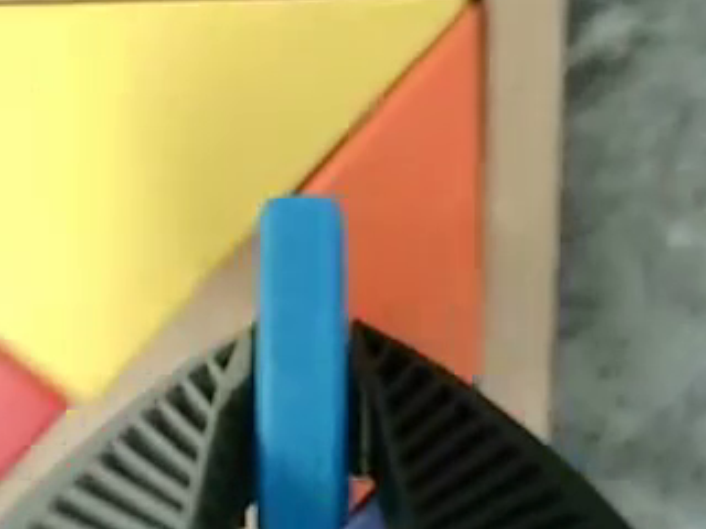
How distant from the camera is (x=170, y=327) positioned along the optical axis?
111 mm

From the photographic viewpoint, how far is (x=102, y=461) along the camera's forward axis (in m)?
0.094

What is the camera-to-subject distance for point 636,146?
4.24 inches

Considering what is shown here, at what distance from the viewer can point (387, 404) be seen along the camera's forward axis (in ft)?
0.325

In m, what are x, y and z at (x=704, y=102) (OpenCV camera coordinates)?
(0.037, -0.017, 0.106)

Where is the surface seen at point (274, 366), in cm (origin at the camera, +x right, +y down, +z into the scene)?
(-0.7, 1.0, 9.5)

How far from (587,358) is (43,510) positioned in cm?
6.3

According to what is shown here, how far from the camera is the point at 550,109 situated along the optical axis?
10.1 cm

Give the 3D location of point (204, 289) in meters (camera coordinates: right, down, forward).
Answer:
(-0.016, 0.003, 0.110)

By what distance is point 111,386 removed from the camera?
0.374 feet

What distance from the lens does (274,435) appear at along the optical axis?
3.77 inches

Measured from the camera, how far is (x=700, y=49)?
10.4 centimetres

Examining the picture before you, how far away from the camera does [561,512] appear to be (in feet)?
0.281
